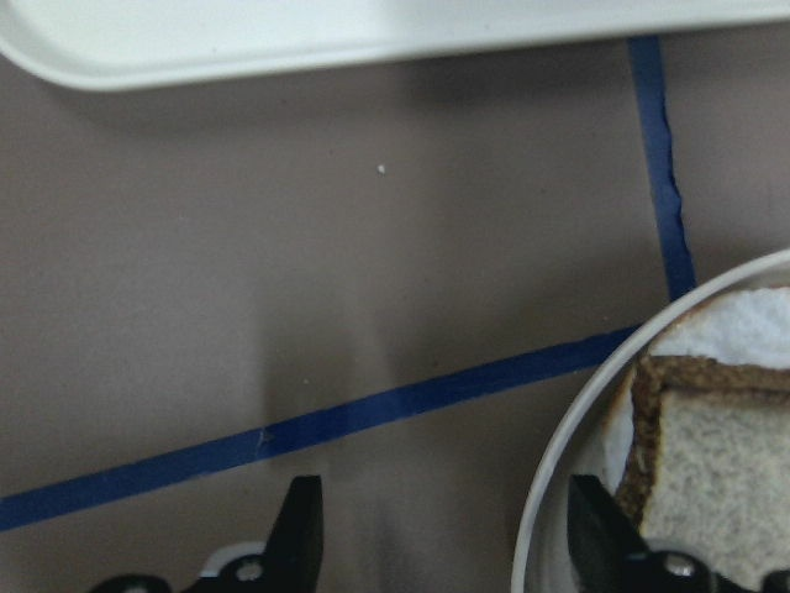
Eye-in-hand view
**Question:** Give the straight-line distance between the bread and the tool tip.
A. 27 inches B. 6 inches C. 13 inches D. 3 inches
**Answer:** D.

**Question:** Gripper needs to go left or right to reach the plate located at (x=574, y=451)?
A. right B. left
**Answer:** A.

**Question:** Teleop check — nudging the hand 1 inch forward, would it still be short of the plate located at (x=574, y=451)?
A. Yes B. No
**Answer:** B.

**Question:** Which vertical adjustment, up or down in the camera picture, aims the jaws straight at the plate located at (x=574, y=451)?
A. down B. up
**Answer:** B.

